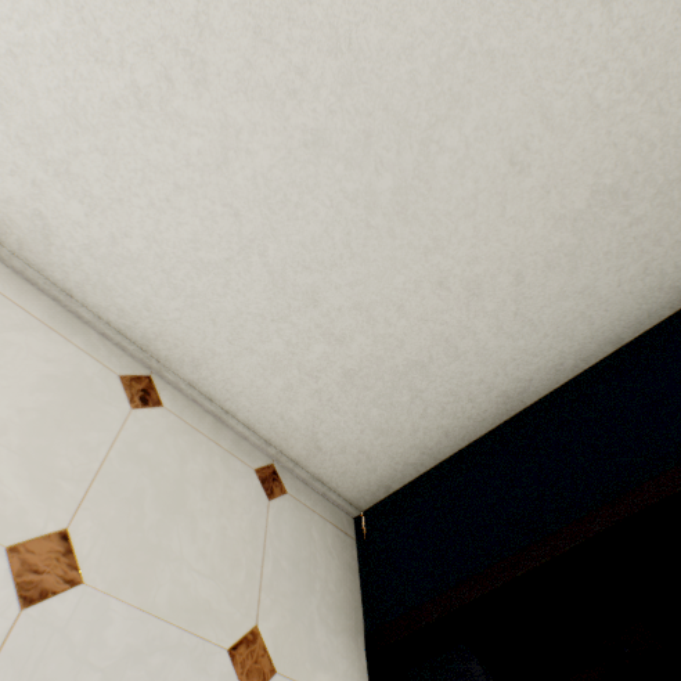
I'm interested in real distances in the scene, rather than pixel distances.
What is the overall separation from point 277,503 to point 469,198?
1603 mm

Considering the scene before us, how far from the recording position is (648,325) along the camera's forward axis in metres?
2.04

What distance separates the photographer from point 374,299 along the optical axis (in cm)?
189

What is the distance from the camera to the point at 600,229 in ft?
5.82

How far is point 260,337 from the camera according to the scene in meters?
1.95

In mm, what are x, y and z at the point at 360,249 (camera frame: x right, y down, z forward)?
(83, -371, 1766)

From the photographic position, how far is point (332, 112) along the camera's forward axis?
150 centimetres

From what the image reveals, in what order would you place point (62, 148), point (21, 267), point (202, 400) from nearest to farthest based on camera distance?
point (62, 148) → point (21, 267) → point (202, 400)

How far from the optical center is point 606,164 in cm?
164

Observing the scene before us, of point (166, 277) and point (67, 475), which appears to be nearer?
point (67, 475)

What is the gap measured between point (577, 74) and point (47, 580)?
2246mm

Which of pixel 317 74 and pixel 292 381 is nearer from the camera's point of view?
pixel 317 74

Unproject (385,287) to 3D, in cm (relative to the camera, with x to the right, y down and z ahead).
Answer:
(19, -23, 186)

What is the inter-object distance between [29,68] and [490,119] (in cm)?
155

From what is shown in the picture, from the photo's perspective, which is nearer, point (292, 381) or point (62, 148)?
point (62, 148)

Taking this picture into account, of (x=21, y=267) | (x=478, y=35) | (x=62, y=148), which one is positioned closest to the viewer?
(x=478, y=35)

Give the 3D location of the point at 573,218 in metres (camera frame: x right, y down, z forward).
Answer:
(0.95, -0.50, 1.74)

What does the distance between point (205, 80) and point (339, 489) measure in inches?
79.7

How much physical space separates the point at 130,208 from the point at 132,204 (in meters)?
0.02

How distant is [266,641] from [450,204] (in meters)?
1.74

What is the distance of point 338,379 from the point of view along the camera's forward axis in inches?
82.6

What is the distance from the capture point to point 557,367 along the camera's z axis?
213 centimetres

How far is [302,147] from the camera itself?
155 cm
